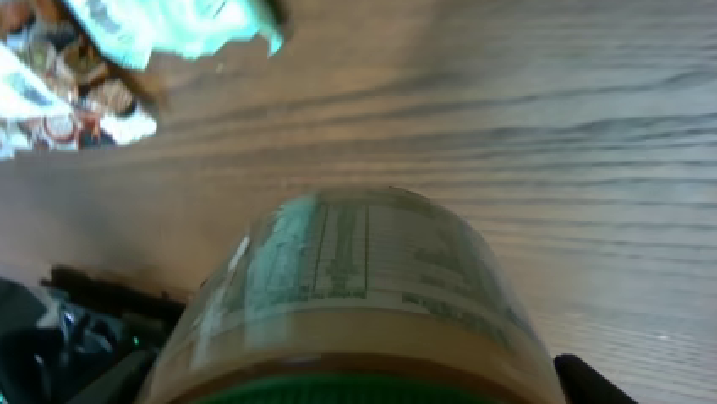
Depth check: is the spot at <535, 251> in front of the spot at <416, 220> from the camera's point of view? Write 1 for yes and 0 for no. 0
What's the range from the camera to the spot at <149, 208>, in cm? 34.1 cm
How far off is the spot at <535, 251> from the spot at <416, 220>, in cm? 13.1 cm
How far does the camera sit from the spot at <124, 343>, in cm? 42.7 cm
closer one? the spot at <606, 137> / the spot at <619, 403> The spot at <619, 403>
How far into the scene is the spot at <398, 272>, counting from the camera, in cm? 8.1 cm
how far away is the spot at <149, 208> from the spot at <398, 272>
(Unit: cm) 29.3 cm
